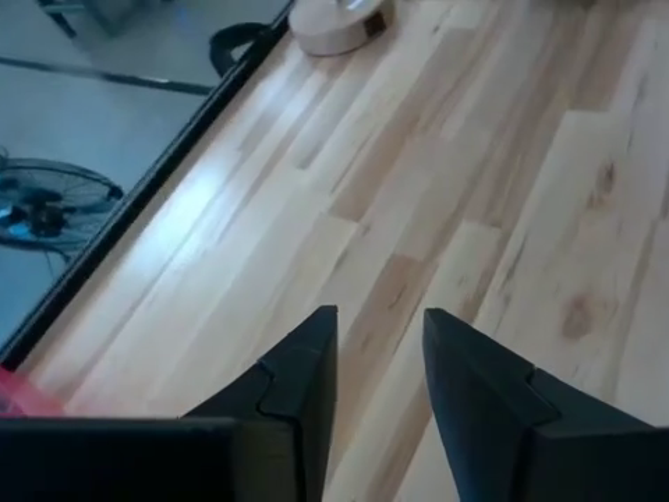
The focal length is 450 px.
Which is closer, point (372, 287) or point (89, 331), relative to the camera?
point (372, 287)

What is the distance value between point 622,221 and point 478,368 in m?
0.331

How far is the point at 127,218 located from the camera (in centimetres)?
53.0

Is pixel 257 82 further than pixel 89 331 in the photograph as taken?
Yes

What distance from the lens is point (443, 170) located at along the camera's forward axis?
422 mm

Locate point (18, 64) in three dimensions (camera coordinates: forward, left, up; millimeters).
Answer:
(3534, 2479, 1461)

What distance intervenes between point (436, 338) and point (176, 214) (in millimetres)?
476

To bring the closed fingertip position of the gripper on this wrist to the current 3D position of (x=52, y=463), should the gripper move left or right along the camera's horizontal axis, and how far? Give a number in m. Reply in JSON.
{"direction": "left", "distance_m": 0.033}

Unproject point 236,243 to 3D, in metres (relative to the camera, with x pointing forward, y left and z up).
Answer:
(0.461, 0.100, 0.008)

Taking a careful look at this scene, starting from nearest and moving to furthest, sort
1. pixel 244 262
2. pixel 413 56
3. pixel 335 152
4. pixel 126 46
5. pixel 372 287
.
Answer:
pixel 372 287
pixel 244 262
pixel 335 152
pixel 413 56
pixel 126 46

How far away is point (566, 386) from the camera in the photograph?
67 mm

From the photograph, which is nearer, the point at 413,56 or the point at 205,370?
the point at 205,370

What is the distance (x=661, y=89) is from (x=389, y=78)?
265 mm

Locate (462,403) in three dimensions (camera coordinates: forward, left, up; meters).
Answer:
(0.078, -0.022, -0.027)

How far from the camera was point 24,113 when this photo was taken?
2.967 metres

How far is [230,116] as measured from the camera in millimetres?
588

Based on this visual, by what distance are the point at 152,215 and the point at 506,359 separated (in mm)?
518

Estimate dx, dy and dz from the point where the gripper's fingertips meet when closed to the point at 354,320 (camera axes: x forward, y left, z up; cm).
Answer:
(25.9, -0.6, -3.6)

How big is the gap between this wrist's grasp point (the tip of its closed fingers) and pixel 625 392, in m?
0.249

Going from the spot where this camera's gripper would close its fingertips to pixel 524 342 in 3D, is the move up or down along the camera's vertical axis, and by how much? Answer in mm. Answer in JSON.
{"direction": "down", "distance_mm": 44}

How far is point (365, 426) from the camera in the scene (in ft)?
1.048

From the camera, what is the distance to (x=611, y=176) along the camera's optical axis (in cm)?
36.1

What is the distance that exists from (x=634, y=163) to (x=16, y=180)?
1707mm

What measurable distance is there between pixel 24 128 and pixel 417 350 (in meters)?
3.342

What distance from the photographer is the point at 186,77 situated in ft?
8.190

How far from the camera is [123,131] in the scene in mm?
2419

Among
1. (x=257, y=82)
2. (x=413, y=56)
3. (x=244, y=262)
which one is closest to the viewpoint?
(x=244, y=262)
